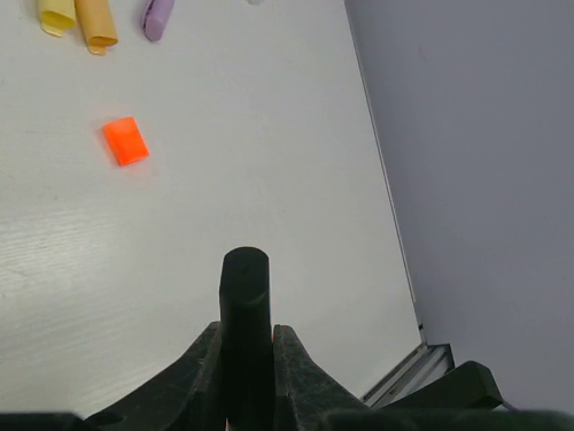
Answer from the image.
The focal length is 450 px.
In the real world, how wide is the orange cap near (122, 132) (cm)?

Roughly 2.4 cm.

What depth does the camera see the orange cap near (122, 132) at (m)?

Estimated at 0.326 m.

